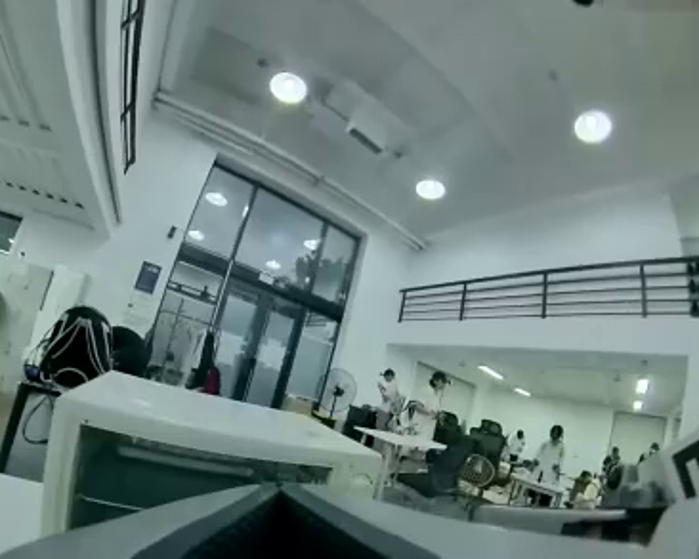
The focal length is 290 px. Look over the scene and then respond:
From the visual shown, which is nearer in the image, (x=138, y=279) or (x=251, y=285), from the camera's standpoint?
(x=138, y=279)

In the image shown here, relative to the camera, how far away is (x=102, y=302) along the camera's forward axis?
296.5 centimetres

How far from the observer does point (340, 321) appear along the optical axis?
5.70 metres

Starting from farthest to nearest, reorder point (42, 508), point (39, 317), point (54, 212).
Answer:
1. point (54, 212)
2. point (39, 317)
3. point (42, 508)

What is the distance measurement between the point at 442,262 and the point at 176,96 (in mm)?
5676

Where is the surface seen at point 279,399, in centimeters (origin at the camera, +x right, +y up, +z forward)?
(-114.9, -206.1, 456.2)

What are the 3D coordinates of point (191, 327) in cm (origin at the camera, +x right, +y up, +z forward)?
(-223.5, -62.3, 367.9)

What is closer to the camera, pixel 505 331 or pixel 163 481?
pixel 163 481

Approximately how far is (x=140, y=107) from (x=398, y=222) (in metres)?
5.21

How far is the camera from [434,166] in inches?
207.94

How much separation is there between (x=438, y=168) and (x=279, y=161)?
2759 millimetres

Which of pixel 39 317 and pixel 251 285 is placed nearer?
pixel 39 317

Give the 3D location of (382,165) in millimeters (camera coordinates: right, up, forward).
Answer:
(646, 2087, 5430)

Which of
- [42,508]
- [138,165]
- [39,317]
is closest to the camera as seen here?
[42,508]

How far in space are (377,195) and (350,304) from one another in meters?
2.26

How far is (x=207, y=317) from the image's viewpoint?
4.05 metres

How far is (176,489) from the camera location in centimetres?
37.0

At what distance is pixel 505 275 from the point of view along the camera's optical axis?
4.97 m

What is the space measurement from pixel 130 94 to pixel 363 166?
154.30 inches

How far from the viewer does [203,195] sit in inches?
175.98

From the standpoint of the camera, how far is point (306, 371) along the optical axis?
503.4 cm

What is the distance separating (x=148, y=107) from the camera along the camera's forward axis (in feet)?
11.88

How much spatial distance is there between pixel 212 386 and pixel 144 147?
3930mm
